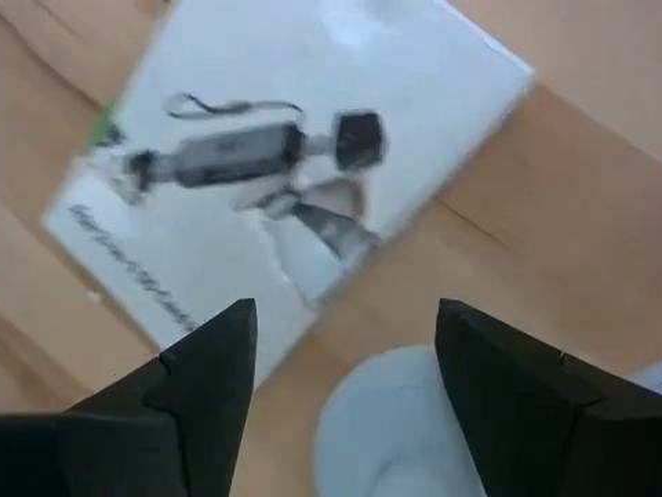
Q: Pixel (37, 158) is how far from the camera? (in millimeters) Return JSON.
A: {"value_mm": 154}
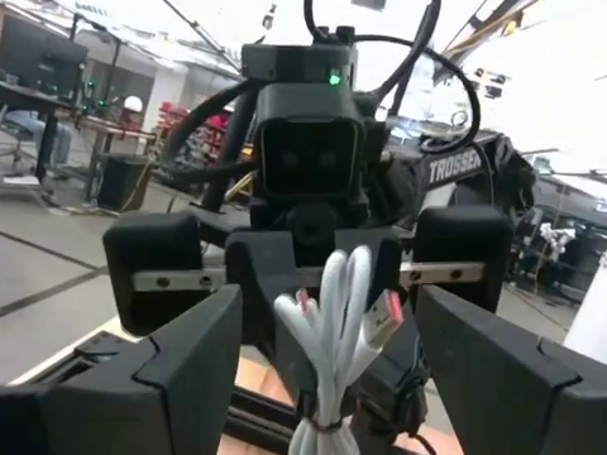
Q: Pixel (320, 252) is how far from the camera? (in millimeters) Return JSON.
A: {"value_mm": 198}
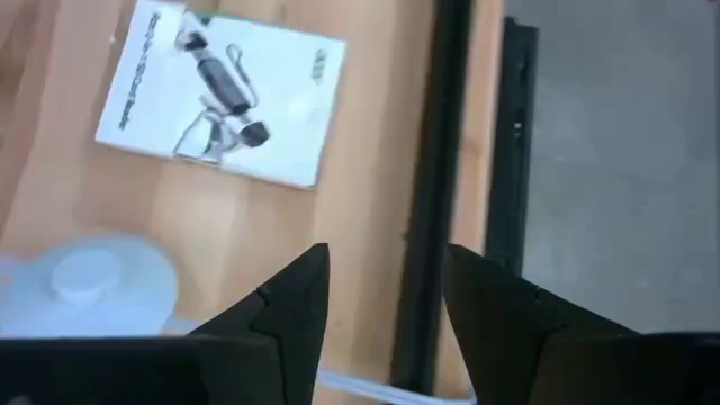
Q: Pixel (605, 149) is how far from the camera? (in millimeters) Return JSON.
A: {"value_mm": 1157}
